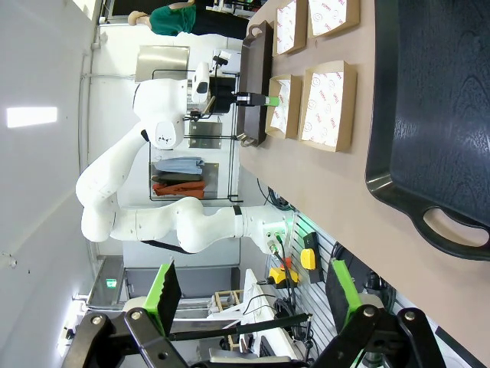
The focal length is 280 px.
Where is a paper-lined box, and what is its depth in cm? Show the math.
Pixel: (283, 116)
Edge pixels: (281, 137), (286, 75)
Size in pixels = √((286 − 281)² + (137 − 75)²) = 62 px
Physical size ≈ 14.7 cm
Depth = focal length × physical size ÷ size in pixels = 280 × 14.7 ÷ 62 = 66.4 cm
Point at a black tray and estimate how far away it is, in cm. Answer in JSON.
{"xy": [429, 153], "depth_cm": 25.8}
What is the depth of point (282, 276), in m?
0.903
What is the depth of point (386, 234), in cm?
33.5
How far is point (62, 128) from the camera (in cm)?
286.8
